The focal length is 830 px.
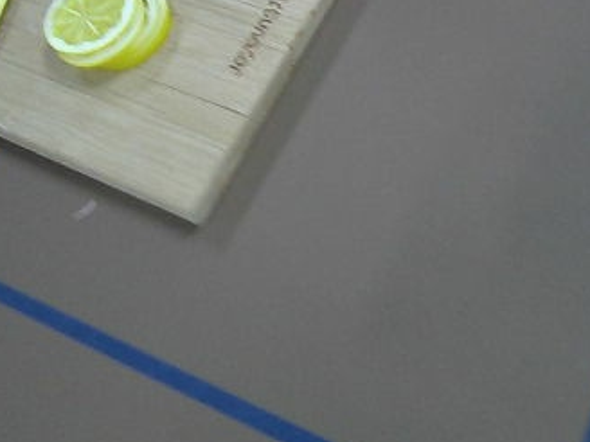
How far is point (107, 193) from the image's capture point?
1.610 feet

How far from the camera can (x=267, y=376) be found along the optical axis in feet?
1.355

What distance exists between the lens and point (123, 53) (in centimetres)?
49.2

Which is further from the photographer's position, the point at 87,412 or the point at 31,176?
the point at 31,176

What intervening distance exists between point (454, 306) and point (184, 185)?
0.160 metres

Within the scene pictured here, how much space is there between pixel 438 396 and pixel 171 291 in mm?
153

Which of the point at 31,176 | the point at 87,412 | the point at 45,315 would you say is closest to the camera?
the point at 87,412

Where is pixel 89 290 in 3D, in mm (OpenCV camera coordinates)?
(-111, 37, 468)

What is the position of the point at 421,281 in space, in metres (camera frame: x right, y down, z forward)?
(0.062, 0.030, 0.407)

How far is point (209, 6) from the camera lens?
19.96 inches

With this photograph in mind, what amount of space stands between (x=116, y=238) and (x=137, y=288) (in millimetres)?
36

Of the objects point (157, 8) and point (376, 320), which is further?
point (157, 8)

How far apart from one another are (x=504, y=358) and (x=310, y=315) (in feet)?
0.323

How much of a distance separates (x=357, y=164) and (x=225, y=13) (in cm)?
13.3

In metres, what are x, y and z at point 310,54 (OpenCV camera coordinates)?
(0.009, -0.097, 0.482)

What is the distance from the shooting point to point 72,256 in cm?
48.1

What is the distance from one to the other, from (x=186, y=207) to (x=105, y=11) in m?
0.139

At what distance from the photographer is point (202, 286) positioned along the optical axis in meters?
0.445

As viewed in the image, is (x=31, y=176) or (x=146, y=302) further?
(x=31, y=176)

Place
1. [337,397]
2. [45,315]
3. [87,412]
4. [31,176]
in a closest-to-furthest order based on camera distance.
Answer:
[337,397] < [87,412] < [45,315] < [31,176]

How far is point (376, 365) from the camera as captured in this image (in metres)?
0.397

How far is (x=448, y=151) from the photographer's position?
1.416ft

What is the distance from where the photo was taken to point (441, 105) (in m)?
0.444
